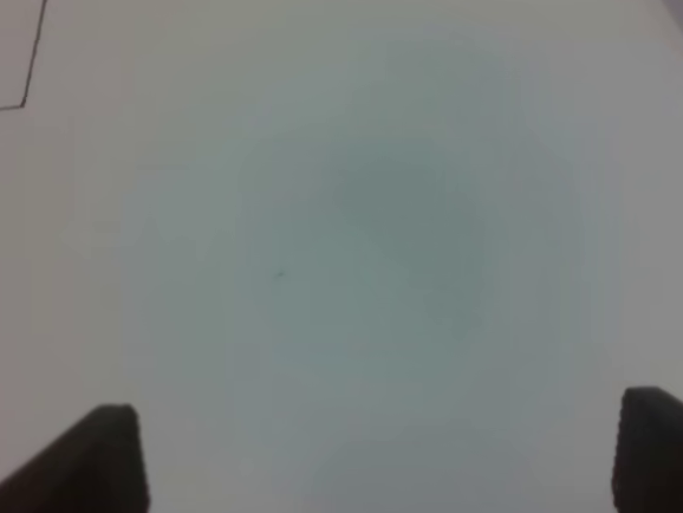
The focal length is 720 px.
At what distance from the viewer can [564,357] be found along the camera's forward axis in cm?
37.5

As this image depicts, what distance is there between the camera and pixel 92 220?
447 millimetres

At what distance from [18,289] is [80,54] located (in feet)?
0.693

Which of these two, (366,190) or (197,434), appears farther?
(366,190)

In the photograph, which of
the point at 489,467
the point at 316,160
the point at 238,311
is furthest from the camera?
the point at 316,160

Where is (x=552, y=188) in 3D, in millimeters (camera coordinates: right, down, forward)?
(130, -42, 443)

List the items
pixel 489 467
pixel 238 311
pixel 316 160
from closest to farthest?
pixel 489 467 < pixel 238 311 < pixel 316 160

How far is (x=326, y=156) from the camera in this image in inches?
18.47

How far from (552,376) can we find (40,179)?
33.7 centimetres

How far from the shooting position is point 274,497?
340 mm

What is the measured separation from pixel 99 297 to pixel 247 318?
87 mm

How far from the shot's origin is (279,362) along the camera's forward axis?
0.382 meters

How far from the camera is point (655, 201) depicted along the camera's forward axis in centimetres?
43.2

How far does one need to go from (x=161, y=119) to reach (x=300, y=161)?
0.349 ft

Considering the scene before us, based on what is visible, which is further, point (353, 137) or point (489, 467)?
point (353, 137)

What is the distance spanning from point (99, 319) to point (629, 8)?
436mm

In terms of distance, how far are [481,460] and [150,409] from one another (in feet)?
0.546

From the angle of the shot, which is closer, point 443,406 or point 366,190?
point 443,406

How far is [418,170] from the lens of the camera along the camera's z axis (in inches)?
18.00

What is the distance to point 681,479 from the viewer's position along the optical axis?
98mm

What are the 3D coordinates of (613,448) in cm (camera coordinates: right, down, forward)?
(13.0, 9.1, 34.5)

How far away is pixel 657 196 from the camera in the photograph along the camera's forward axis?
43.4 cm

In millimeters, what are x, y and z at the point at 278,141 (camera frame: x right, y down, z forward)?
(-42, -77, 480)
